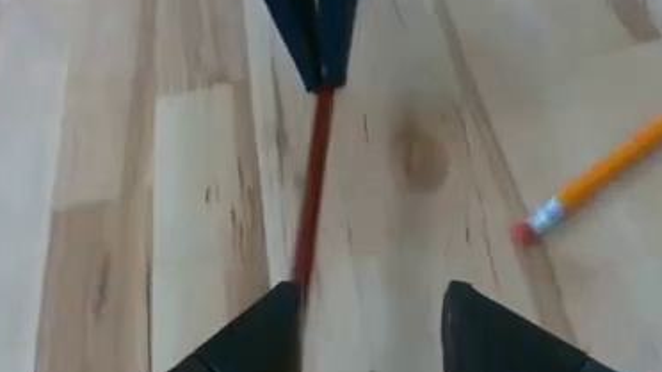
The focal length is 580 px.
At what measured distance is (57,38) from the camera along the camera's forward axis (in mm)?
293

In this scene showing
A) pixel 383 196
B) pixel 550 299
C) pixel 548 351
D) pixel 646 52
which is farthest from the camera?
pixel 646 52

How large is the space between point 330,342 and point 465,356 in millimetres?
113

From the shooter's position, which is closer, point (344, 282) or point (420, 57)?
point (344, 282)

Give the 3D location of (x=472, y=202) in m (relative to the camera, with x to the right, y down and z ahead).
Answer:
(0.053, 0.006, 0.217)

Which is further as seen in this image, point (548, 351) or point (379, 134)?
point (379, 134)

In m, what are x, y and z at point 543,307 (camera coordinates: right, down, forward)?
(0.072, 0.041, 0.193)

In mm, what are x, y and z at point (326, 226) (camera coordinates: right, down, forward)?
(-2, 16, 218)

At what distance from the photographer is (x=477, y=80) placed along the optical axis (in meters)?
0.246

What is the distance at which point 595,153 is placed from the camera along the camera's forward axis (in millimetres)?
221

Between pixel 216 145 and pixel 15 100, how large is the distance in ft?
0.354

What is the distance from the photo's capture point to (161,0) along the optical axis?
0.298 m

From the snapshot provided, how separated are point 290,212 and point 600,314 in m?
0.115

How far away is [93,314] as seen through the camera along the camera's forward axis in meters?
0.210

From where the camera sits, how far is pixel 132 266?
0.719 feet

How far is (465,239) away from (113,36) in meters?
0.199

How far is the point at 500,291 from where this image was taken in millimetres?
197

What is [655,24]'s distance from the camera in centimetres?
25.2

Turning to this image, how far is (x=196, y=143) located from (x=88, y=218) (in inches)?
2.11

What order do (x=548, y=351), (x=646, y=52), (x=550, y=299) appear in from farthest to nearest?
(x=646, y=52) → (x=550, y=299) → (x=548, y=351)

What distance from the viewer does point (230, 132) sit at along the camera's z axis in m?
0.247

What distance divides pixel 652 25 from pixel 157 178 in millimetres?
221

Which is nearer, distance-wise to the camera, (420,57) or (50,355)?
(50,355)
